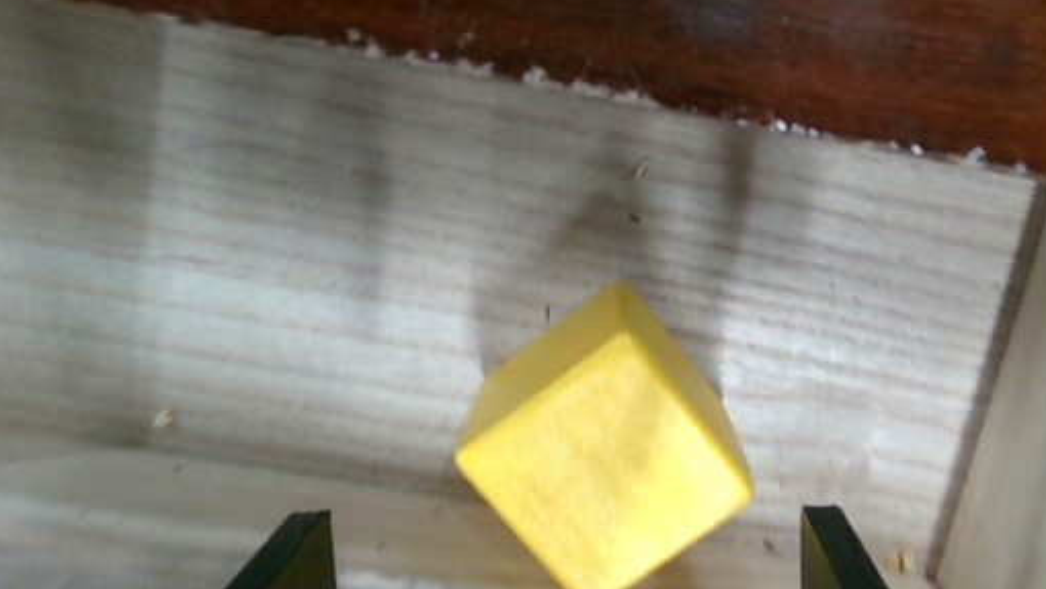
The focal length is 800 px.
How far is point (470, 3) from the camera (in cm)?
11.5
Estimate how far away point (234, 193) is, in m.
0.205
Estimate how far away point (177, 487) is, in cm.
20.2
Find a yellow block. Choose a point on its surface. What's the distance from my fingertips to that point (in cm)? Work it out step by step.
Where the fingertips would meet: pixel (568, 522), depth ≈ 16.4 cm
Yellow block: pixel (606, 442), depth ≈ 16.9 cm
Forward = object depth - fingertip depth = 16.9 - 16.4 = 0.5 cm
Right of the fingertips ≈ 0.8 cm
Down from the fingertips ≈ -1.5 cm
Total distance = sqrt(forward^2 + right^2 + down^2) = sqrt(0.5^2 + 0.8^2 + (-1.5)^2) = 1.8 cm
